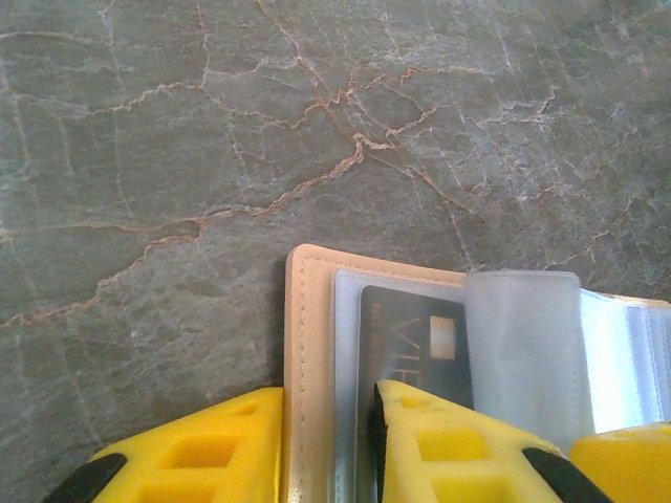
The distance from the camera to the card holder located at (309, 346) comes out to 9 cm.
In camera coordinates, the dark card located at (414, 346) has a depth of 10 cm.
Between the surface at (318, 399) and the surface at (463, 329), the greater distance from the camera belongs to the surface at (463, 329).
The 3D distance between the table located at (210, 157) and the surface at (318, 399) comes to 6 cm.
The surface at (359, 153) sits 12 cm from the camera.
